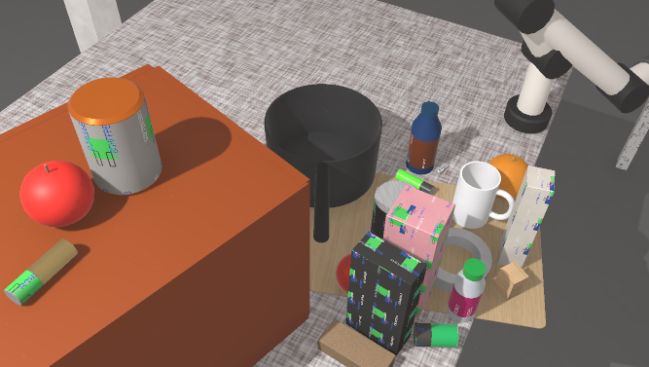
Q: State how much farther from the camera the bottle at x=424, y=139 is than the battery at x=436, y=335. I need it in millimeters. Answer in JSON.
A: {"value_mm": 195}
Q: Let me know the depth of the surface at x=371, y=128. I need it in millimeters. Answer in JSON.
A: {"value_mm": 1116}
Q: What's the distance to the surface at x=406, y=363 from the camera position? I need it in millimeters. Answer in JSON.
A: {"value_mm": 874}
